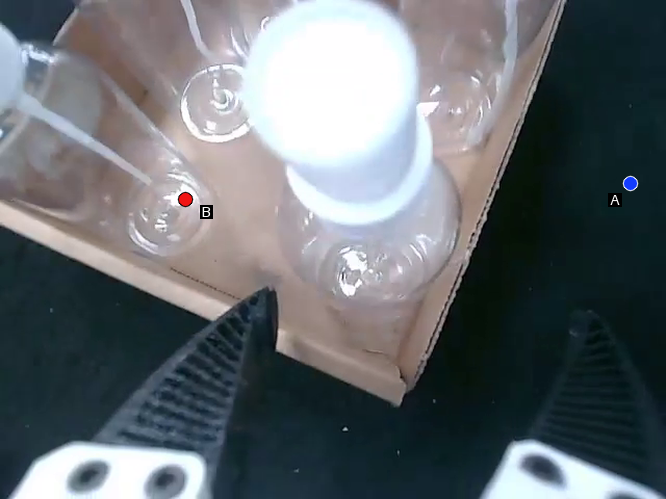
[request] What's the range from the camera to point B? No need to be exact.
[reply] 20 centimeters
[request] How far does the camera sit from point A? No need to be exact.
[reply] 19 centimeters
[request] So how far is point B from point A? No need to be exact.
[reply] 18 centimeters
